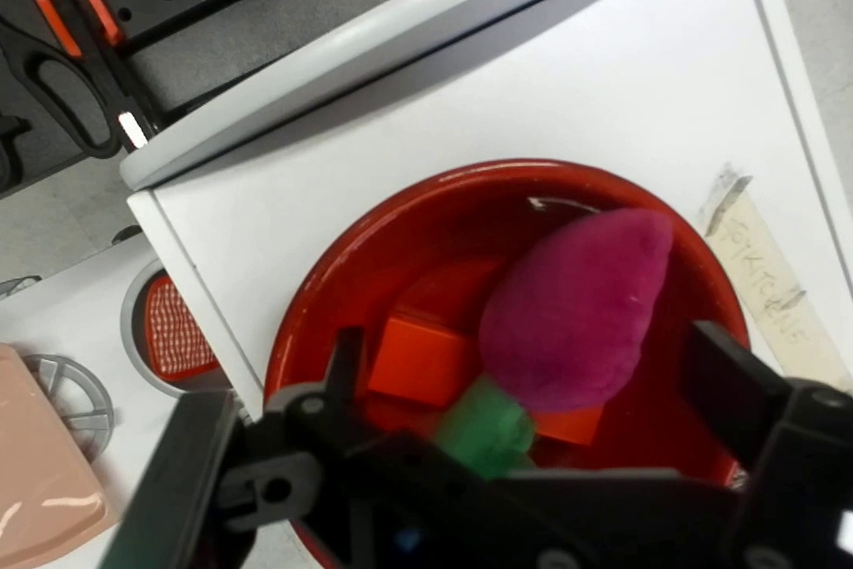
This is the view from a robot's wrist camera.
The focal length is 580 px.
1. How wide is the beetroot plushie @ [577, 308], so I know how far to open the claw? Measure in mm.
50 mm
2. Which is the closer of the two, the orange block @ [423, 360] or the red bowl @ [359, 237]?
The red bowl
